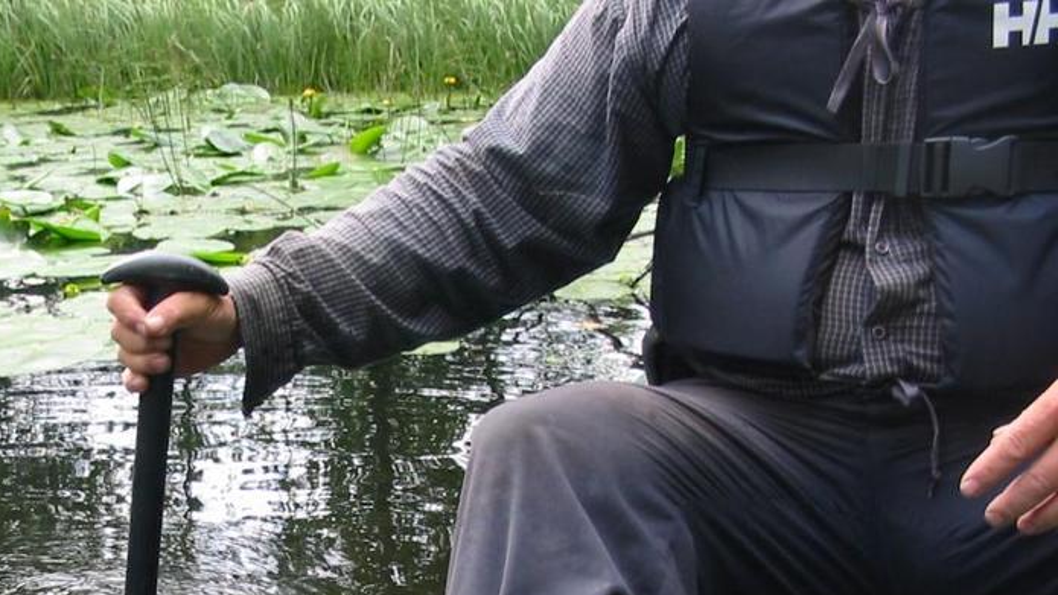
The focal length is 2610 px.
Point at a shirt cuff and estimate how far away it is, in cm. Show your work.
Position in the image: (264, 330)
Edge pixels: (256, 260), (270, 396)
Size in pixels = sqrt((270 - 256)^2 + (396 - 260)^2) = 137 px
True size: about 11.3 cm
Distance = focal length * true size / size in pixels = 2610 * 11.3 / 137 = 215.3 cm
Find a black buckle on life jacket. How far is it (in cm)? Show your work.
Position in the image: (967, 168)
Edge pixels: (918, 172), (1013, 163)
Size in pixels = sqrt((1013 - 918)^2 + (172 - 163)^2) = 95 px
True size: about 7.3 cm
Distance = focal length * true size / size in pixels = 2610 * 7.3 / 95 = 200.6 cm
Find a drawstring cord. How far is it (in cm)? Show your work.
Position in the image: (933, 420)
Edge pixels: (909, 382), (936, 490)
Size in pixels = sqrt((936 - 909)^2 + (490 - 382)^2) = 111 px
True size: about 8.6 cm
Distance = focal length * true size / size in pixels = 2610 * 8.6 / 111 = 202.2 cm
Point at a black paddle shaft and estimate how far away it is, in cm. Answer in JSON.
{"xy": [151, 452], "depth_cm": 235.4}
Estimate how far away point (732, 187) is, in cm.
208.8
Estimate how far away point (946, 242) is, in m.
2.008
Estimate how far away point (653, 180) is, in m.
2.187
